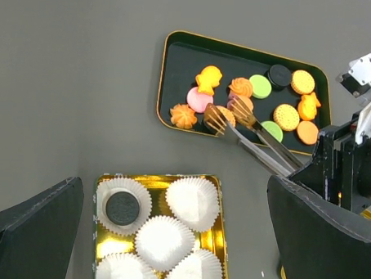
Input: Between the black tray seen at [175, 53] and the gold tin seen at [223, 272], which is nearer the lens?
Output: the gold tin
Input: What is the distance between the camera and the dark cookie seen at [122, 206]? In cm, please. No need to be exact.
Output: about 43 cm
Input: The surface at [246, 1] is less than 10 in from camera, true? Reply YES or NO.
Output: NO
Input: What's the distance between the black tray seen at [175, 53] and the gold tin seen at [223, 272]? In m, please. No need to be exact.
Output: about 0.36 m
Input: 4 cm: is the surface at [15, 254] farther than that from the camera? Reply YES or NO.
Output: YES
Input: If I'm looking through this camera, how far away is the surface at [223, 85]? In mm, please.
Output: about 560 mm
